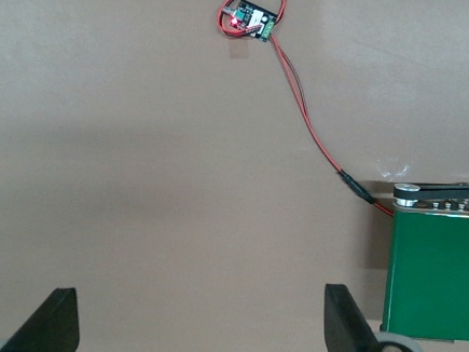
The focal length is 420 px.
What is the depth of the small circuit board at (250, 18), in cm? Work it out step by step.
Actual size: about 4.9 cm
Edge pixels: (234, 10), (271, 29)
Size in pixels = sqrt((271 - 234)^2 + (29 - 10)^2) = 42 px
Distance = focal length * actual size / size in pixels = 420 * 4.9 / 42 = 49.0 cm
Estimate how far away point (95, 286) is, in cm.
56.9
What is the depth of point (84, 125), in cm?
54.0
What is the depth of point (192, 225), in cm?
55.1
